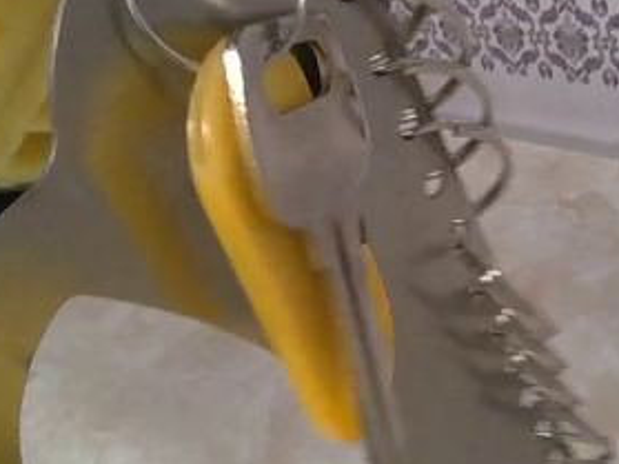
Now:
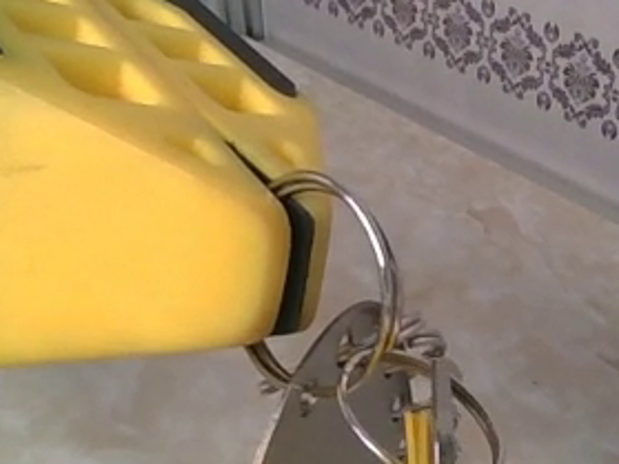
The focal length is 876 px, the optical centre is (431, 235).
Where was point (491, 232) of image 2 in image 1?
[586, 216]
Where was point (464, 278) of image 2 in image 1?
[568, 266]
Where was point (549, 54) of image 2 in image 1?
[603, 29]
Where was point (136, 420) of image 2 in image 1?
out of view
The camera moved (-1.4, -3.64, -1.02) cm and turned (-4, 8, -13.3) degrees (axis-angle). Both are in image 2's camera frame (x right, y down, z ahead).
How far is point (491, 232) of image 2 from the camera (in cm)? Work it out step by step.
In image 1: (586, 216)
Lens distortion: small
With the camera's turn undone = (586, 216) rotated by (4, -8, 13.3) degrees = (471, 178)
Shift in y = 178 - 232 = -54 px
Pixels from centre = 178 - 235 = -57 px
Depth = (focal length * move down - pixels from centre * move ahead) / shift = (876 * (-3.64) - (-57) * (-1.02)) / (-54) = (-3188.64 - 58.14) / (-54) = -3246.78 / (-54) = 60.1 cm
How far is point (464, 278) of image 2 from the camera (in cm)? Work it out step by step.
In image 1: (568, 266)
Lens distortion: small
With the camera's turn undone = (568, 266) rotated by (4, -8, 13.3) degrees = (442, 222)
Shift in y = 222 - 278 = -56 px
Pixels from centre = 222 - 235 = -13 px
Depth = (focal length * move down - pixels from centre * move ahead) / shift = (876 * (-3.64) - (-13) * (-1.02)) / (-56) = (-3188.64 - 13.26) / (-56) = -3201.9 / (-56) = 57.2 cm
